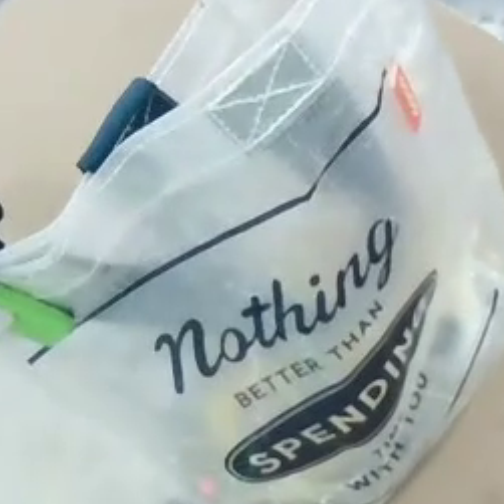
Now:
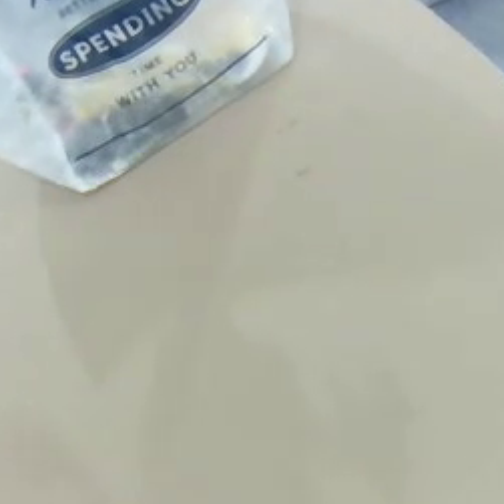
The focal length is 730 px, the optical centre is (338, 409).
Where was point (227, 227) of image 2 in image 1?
hidden
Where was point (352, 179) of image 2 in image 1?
hidden
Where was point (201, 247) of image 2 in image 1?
hidden
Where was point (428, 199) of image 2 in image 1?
hidden
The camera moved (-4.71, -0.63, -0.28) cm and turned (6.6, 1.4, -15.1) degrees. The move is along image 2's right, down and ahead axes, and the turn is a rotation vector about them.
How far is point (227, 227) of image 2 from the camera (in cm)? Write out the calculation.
In image 1: hidden, so can't triangulate
Depth ≈ 58.0 cm
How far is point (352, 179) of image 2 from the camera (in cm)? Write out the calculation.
In image 1: hidden, so can't triangulate
Depth ≈ 56.5 cm
